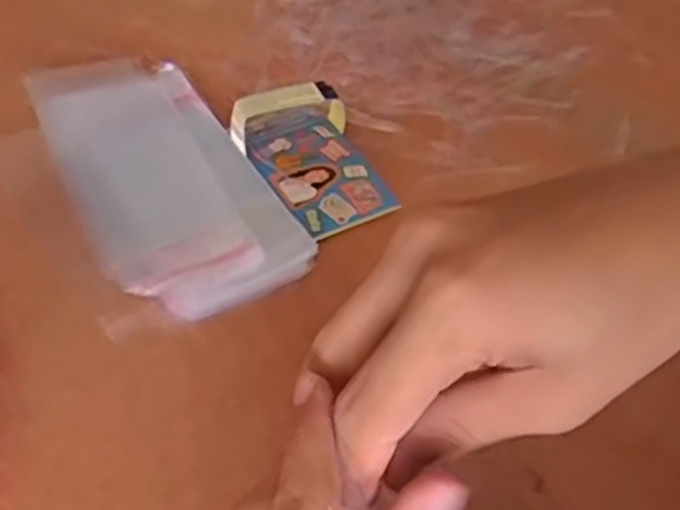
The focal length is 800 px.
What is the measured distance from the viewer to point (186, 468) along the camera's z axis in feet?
1.162

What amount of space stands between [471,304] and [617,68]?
0.443 m

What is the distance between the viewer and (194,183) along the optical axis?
18.78 inches

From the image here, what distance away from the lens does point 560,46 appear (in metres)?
0.606

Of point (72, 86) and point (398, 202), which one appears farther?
point (72, 86)

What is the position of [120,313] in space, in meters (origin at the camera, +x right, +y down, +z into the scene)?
(-0.114, 0.030, 0.409)

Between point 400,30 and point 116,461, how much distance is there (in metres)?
0.398

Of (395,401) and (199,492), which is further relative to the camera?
(199,492)

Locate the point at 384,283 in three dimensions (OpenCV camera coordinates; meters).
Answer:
(0.013, 0.008, 0.232)

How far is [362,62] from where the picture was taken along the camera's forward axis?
22.80 inches

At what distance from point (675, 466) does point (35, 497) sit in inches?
11.09

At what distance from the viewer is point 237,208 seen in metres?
0.459

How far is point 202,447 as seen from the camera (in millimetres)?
363

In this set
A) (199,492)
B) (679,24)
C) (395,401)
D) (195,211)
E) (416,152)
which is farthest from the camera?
(679,24)

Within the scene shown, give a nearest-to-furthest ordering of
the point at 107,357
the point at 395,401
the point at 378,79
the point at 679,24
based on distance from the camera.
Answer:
1. the point at 395,401
2. the point at 107,357
3. the point at 378,79
4. the point at 679,24

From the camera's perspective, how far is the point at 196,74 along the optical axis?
0.577 m

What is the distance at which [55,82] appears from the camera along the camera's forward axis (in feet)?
1.720

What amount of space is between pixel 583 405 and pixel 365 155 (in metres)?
0.303

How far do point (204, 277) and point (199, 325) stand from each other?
0.098 ft

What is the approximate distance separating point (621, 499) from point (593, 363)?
0.162m

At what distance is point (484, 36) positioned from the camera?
60.3 centimetres

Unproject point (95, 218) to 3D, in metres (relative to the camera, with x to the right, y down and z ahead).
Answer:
(-0.143, -0.021, 0.457)

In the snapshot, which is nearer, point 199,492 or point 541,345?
point 541,345
